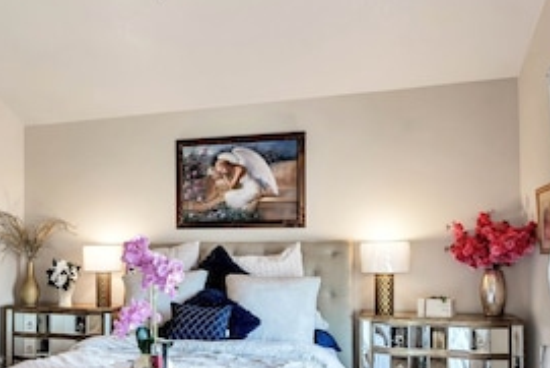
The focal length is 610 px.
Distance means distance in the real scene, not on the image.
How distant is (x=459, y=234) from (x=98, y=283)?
2.67 m

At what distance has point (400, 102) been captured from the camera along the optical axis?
476cm

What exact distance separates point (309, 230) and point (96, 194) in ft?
5.81

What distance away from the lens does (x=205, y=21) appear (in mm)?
4118

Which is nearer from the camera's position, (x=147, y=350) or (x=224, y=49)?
(x=147, y=350)

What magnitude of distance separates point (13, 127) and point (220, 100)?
1781 millimetres

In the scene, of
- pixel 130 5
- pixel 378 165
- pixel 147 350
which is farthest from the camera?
pixel 378 165

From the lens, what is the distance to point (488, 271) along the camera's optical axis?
4412mm

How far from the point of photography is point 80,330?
4.44 m

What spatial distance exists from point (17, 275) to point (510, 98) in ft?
13.0

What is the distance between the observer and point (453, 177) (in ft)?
15.3

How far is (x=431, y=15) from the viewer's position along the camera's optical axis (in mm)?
4135

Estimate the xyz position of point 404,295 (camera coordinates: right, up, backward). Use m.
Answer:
(0.90, -0.82, -4.65)

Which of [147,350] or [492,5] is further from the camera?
[492,5]

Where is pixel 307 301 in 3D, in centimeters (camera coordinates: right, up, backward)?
(19, -77, -403)

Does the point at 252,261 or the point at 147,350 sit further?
the point at 252,261

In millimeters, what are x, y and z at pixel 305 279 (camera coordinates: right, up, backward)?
(180, -641, -4148)

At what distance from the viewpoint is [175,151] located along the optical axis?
4.93 meters

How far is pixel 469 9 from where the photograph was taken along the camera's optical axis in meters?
4.09

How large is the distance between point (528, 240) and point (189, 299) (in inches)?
85.5

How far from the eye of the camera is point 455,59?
4.50 m

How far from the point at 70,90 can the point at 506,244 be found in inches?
129

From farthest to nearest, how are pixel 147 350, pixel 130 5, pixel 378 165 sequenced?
1. pixel 378 165
2. pixel 130 5
3. pixel 147 350
